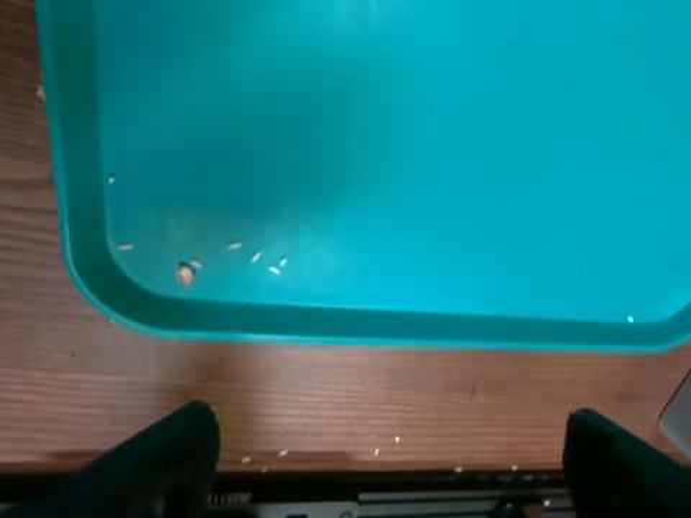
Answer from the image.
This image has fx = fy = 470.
**Distance of the surface at [445, 179] from the lens? Report lengths in millimeters. Roughly is fine. Return JSON.**
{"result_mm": 242}

**Could you tell me how far apart the surface at [262, 324] and the surface at [445, 179] really are? Report lengths in millimeters. Roughly is fine. Return JSON.**
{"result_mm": 125}

**Tell me the distance between the camera and the surface at [131, 264]. Report lengths in millimeters. Roughly is fine. Return JSON.**
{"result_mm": 241}

